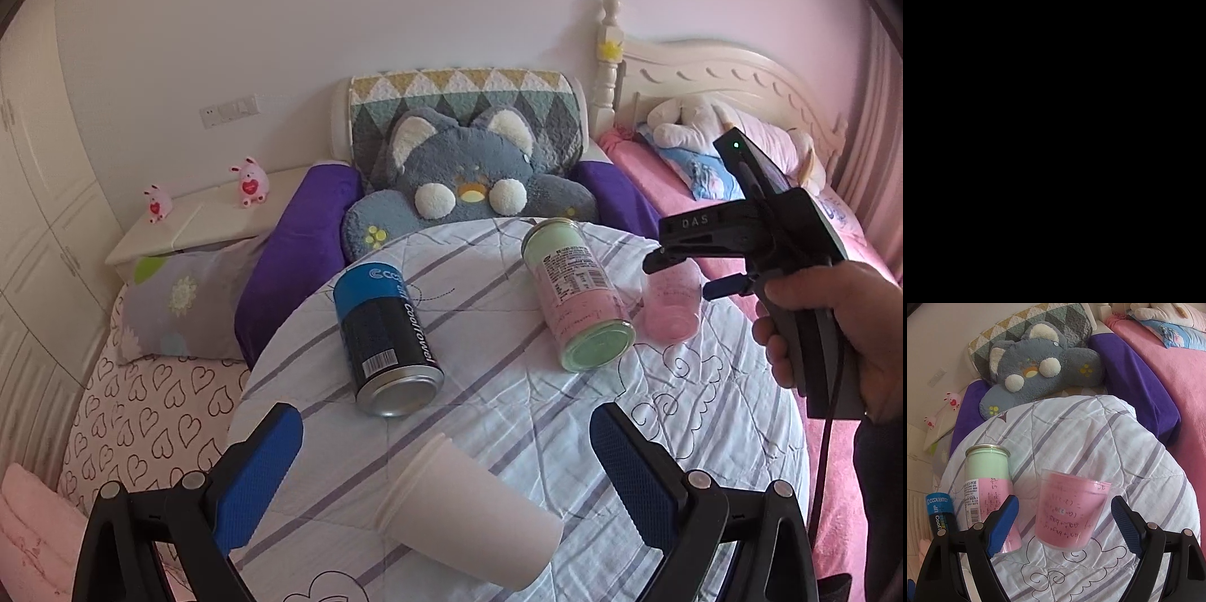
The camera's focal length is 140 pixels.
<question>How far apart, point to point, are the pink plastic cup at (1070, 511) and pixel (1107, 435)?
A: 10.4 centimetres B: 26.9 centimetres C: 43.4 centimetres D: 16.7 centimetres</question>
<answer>A</answer>
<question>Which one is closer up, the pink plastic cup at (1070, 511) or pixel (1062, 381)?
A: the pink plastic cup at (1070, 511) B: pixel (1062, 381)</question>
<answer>A</answer>
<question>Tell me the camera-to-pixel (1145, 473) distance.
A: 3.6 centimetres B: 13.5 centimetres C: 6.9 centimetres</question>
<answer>B</answer>
